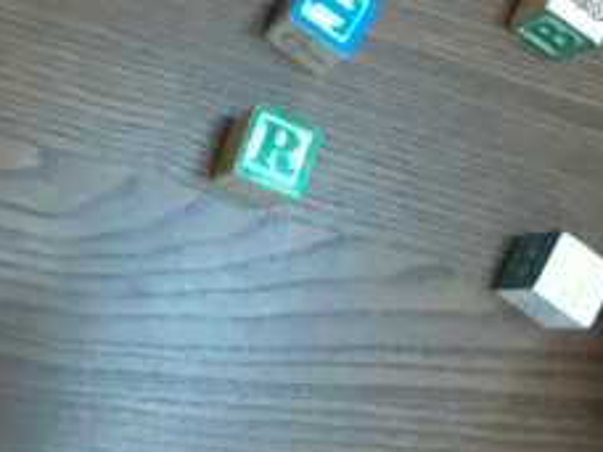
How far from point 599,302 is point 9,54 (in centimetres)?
26.5

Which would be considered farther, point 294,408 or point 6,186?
point 294,408

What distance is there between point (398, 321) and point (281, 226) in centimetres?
6.6

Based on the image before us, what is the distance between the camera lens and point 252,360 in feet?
1.170

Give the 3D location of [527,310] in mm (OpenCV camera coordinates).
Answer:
(97, 37, 398)

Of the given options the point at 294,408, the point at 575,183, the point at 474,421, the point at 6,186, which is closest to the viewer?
the point at 6,186

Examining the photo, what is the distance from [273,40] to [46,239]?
12.8 centimetres

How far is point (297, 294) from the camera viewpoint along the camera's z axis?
0.366 metres

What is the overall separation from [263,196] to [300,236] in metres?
0.031

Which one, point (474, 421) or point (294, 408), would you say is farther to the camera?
point (474, 421)

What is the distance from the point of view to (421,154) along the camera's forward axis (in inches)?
15.51

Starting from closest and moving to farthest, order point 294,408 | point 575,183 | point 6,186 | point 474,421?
point 6,186 < point 294,408 < point 474,421 < point 575,183

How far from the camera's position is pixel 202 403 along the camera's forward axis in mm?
347

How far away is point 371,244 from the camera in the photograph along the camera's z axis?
38.1 centimetres

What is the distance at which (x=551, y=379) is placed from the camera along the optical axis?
0.407 m

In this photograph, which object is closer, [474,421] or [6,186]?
[6,186]

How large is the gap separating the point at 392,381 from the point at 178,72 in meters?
0.160

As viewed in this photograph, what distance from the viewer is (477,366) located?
39.4 centimetres

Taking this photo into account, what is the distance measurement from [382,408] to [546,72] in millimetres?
175

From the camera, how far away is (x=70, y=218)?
33.4cm

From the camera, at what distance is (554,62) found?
16.68 inches

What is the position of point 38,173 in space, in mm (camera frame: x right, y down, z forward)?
(-105, -21, 331)

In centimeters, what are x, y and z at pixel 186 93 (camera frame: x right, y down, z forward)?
(-4.9, -5.5, 35.7)
